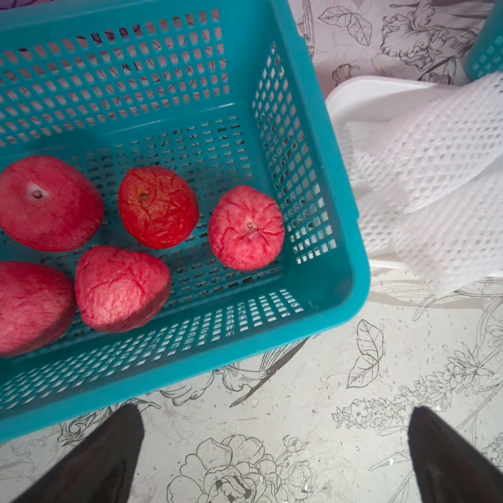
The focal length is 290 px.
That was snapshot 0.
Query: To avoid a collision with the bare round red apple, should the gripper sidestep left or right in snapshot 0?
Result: right
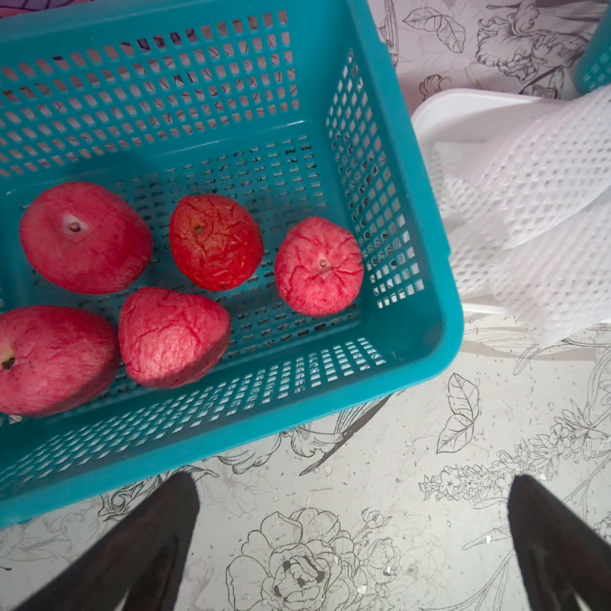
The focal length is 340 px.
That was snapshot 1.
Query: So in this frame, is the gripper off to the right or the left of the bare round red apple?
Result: right
